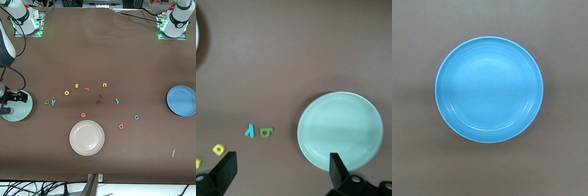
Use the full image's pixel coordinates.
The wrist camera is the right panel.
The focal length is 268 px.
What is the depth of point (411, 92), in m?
0.51
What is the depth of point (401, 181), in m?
0.57
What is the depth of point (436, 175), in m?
0.56
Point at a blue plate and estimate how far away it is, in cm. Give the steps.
Pixel: (488, 89)
Edges: (435, 90), (543, 90)
Apparent size = 543 - 435 = 108 px
Actual size ≈ 19.7 cm
Distance = focal length · actual size / apparent size = 268 · 19.7 / 108 = 48.9 cm
